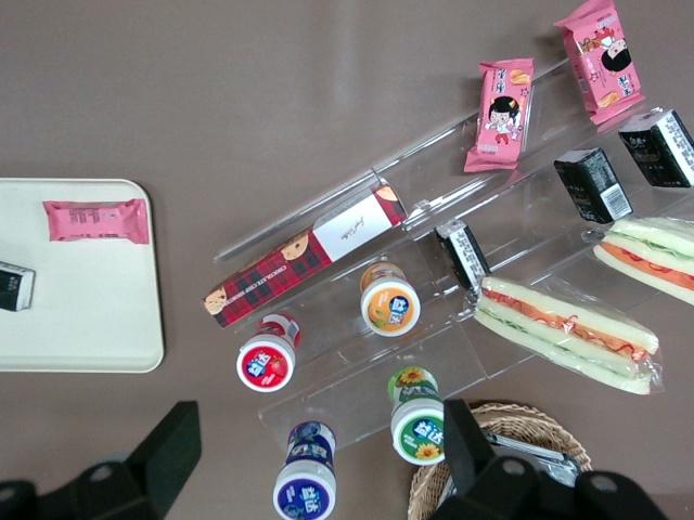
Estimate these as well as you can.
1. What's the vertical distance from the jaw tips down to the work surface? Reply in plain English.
The tips are 40.1 centimeters up.
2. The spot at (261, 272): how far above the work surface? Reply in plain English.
It's 11.1 centimeters up.
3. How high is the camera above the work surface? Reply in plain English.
It's 54.1 centimeters up.
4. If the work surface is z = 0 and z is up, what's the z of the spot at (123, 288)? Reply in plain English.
It's 0.0 centimeters up.
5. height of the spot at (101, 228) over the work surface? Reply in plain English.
Its height is 3.9 centimeters.
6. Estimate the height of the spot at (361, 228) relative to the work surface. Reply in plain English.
Its height is 11.1 centimeters.
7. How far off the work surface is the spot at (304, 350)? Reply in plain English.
It's 4.1 centimeters up.
